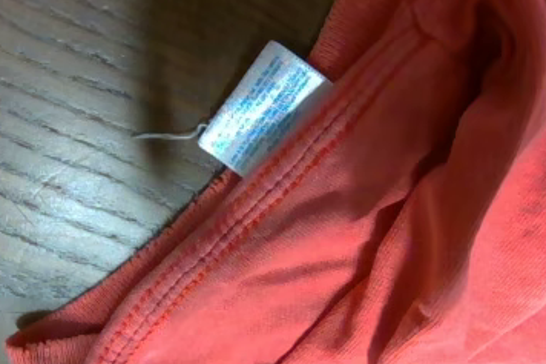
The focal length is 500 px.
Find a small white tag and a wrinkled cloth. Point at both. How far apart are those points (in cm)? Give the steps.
Small white tag: pixel (275, 94), depth ≈ 12.3 cm
Wrinkled cloth: pixel (473, 240), depth ≈ 12.3 cm
Gap in the image plane ≈ 6.1 cm
Depth gap = 12.3 - 12.3 = 0.0 cm
Total distance = sqrt(gap in the image plane^2 + depth gap^2) = sqrt(6.1^2 + 0.0^2) = 6.1 cm
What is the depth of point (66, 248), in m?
0.136
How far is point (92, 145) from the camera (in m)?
0.126
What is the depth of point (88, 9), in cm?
11.4
